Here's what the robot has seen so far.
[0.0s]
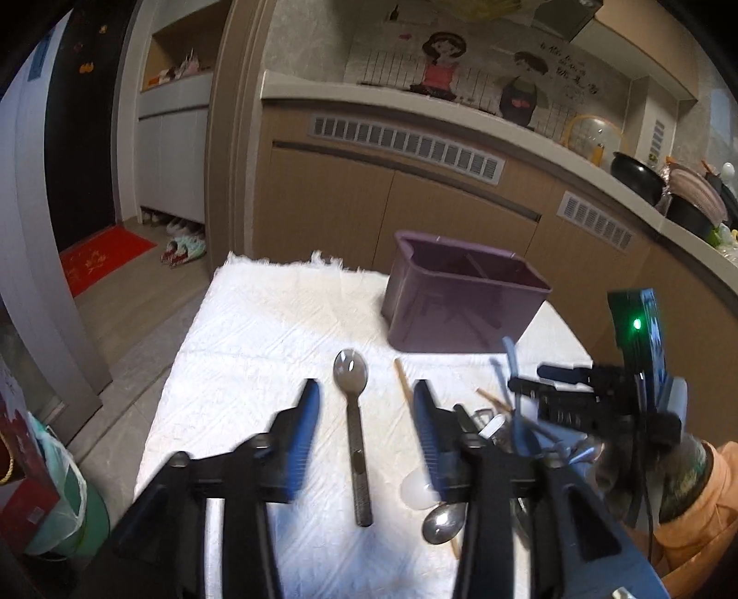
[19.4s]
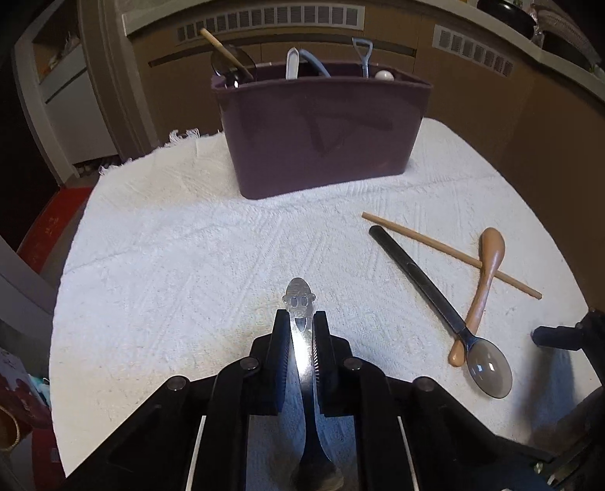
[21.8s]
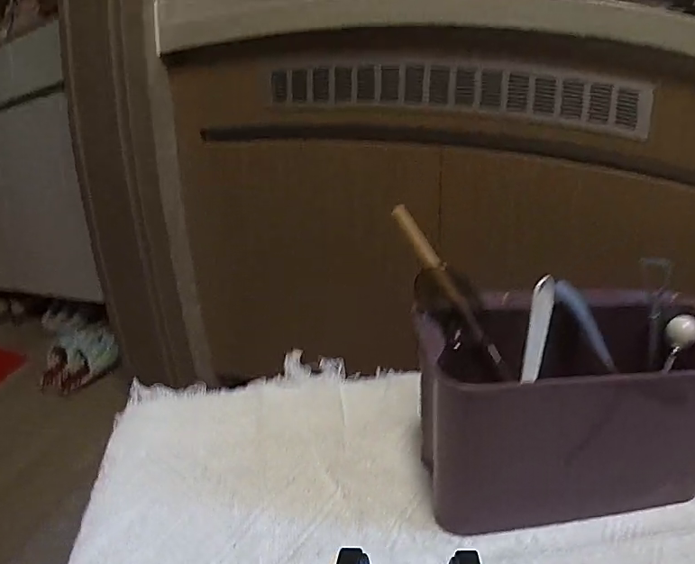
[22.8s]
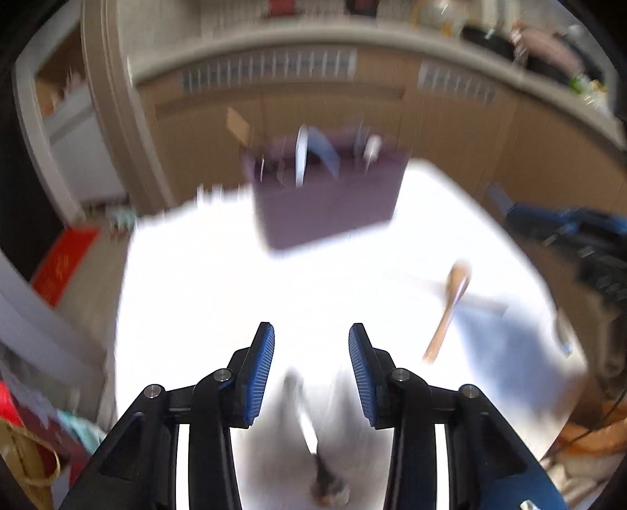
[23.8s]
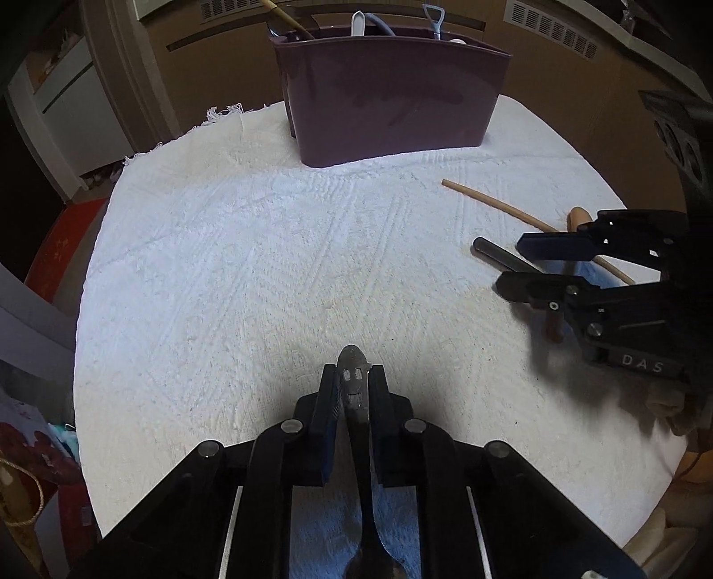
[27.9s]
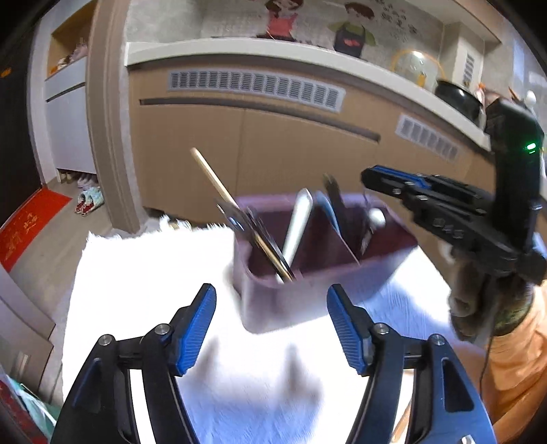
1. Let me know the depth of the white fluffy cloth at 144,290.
206 mm
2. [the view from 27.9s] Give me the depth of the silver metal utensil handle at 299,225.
198 mm
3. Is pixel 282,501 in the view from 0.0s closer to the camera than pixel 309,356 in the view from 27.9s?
yep
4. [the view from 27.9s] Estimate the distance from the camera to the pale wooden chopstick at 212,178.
158 mm
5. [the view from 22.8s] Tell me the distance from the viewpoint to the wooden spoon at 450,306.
244 mm
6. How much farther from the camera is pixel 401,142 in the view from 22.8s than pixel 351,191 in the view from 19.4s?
473 mm
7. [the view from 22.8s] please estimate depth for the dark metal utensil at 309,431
173 mm
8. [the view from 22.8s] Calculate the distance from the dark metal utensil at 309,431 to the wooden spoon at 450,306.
201 mm
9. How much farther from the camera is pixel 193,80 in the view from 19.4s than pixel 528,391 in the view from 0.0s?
393 mm
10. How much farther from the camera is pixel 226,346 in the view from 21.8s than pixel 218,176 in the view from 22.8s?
298 mm
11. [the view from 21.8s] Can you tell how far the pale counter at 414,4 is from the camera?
717 mm
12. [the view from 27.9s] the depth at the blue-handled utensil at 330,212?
199 mm
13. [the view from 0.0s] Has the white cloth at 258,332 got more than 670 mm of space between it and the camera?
nope
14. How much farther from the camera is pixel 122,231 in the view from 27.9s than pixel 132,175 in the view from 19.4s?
645 mm
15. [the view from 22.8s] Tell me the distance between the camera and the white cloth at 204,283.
274 mm
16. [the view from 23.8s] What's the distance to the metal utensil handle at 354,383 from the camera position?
118 mm
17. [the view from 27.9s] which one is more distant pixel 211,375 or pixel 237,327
pixel 237,327
